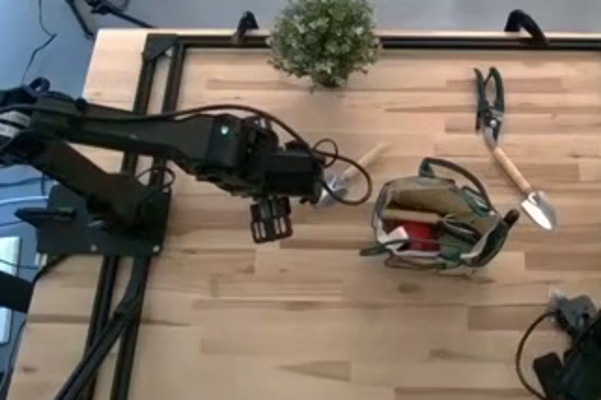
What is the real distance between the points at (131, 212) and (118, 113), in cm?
30.6
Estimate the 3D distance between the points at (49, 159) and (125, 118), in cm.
16.0
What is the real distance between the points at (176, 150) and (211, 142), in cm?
3.9
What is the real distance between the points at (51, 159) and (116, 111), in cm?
15.8
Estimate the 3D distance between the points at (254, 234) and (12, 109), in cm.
33.5
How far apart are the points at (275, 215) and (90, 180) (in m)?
0.265
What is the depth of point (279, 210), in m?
0.850
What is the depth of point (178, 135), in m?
0.673
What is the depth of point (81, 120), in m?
0.651
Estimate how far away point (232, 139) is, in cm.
68.2
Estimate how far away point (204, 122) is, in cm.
68.3
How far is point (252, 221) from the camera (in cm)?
83.7
